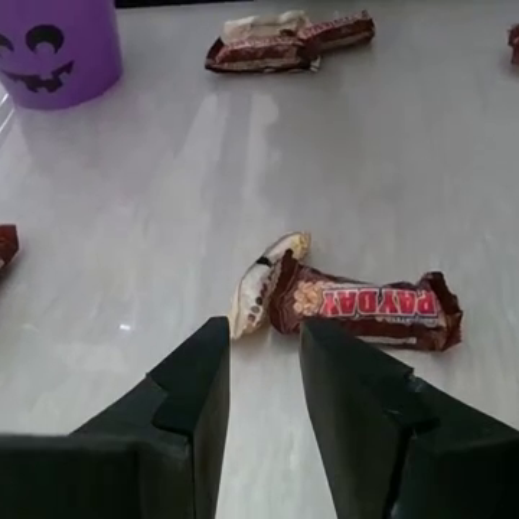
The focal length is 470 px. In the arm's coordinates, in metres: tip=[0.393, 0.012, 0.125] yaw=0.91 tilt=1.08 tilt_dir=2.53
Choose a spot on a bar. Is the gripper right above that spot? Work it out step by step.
Bar: pixel (371, 306)
Going straight down, the gripper lands at: (273, 501)
Gap right in the image ≈ 0.056 m
Gap up in the image ≈ 0.083 m
Image right, in the arm's axes = (cos(yaw), sin(yaw)) = (cos(0.91), sin(0.91)) = (0.614, 0.790)
Image up, in the arm's axes = (-sin(yaw), cos(yaw)) = (-0.790, 0.614)
Move = gap right · image right + gap up · image up = 0.056 · (0.614, 0.790) + 0.083 · (-0.790, 0.614) = (-0.031, 0.095) m
Target = tip + move = (0.393, 0.012) + (-0.031, 0.095) = (0.362, 0.107) m
Distance to move = √((-0.031)² + 0.095²) = 0.100 m
Lined up (within 0.02 m)? 0.100 ≥ 0.02, so no
